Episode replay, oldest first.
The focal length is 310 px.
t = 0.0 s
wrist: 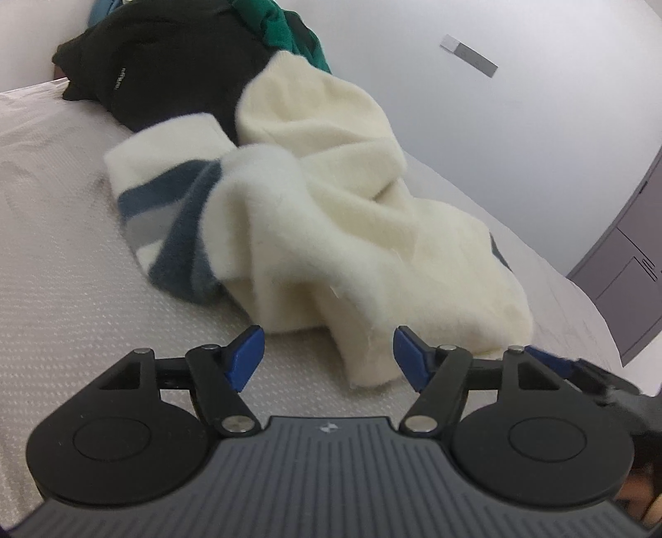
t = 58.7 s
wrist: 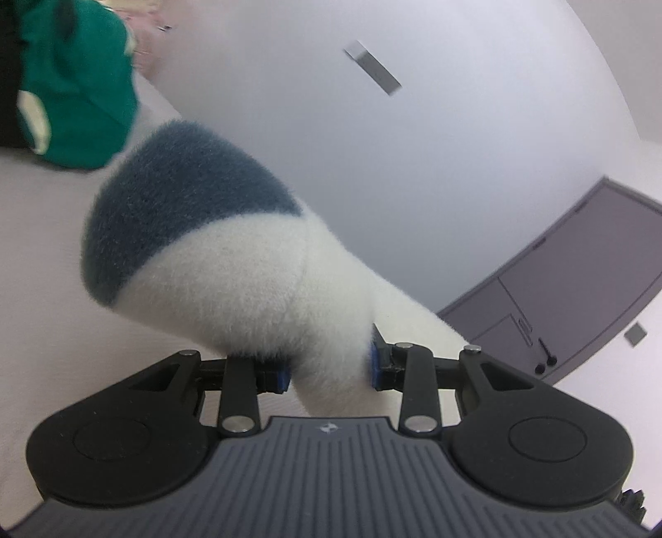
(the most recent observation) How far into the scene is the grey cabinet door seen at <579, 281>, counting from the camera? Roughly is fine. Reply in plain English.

The grey cabinet door seen at <579, 281> is at a depth of 1140 mm.

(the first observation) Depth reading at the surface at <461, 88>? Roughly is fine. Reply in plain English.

The surface at <461, 88> appears at a camera distance of 1489 mm.

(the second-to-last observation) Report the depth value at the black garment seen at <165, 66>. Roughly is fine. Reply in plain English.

The estimated depth of the black garment seen at <165, 66> from the camera is 341 mm.

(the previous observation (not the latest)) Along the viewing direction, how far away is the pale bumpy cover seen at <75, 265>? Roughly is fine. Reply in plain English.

The photo places the pale bumpy cover seen at <75, 265> at a depth of 209 mm.

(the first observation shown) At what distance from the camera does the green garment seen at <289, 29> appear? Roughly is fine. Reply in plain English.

The distance from the camera to the green garment seen at <289, 29> is 436 mm.

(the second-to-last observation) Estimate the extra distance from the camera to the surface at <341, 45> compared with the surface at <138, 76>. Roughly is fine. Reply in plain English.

The depth gap between the surface at <138, 76> and the farther surface at <341, 45> is 1251 mm.

